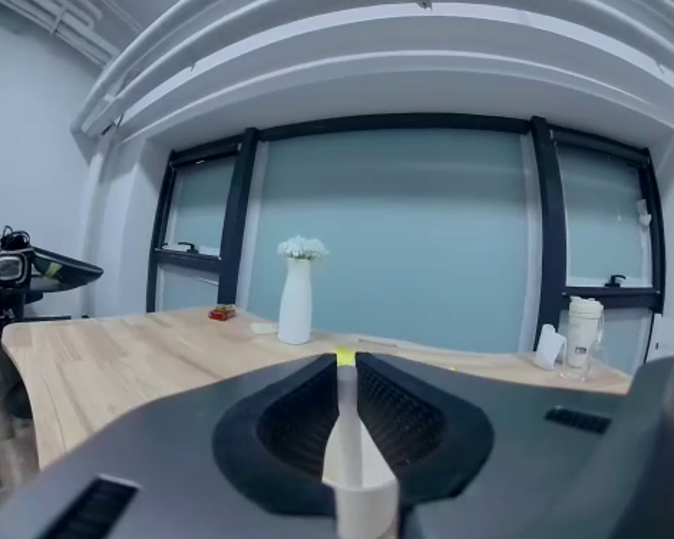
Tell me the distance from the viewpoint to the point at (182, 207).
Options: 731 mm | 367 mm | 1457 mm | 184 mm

1457 mm

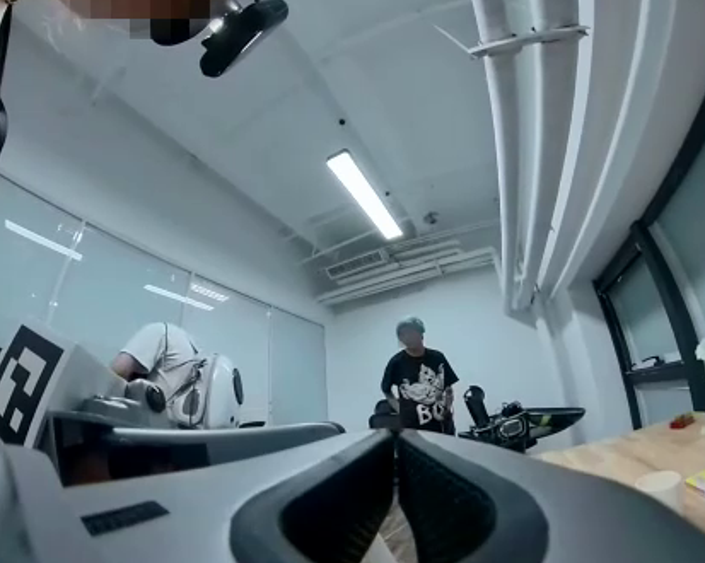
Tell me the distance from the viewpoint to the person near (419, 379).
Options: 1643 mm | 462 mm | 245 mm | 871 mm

1643 mm

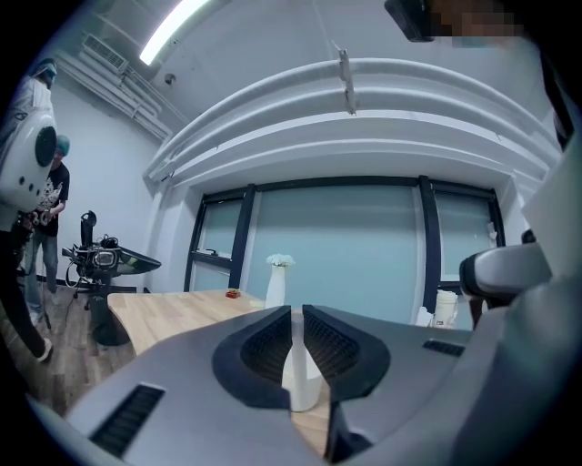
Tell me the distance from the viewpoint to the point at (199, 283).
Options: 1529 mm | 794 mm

1529 mm

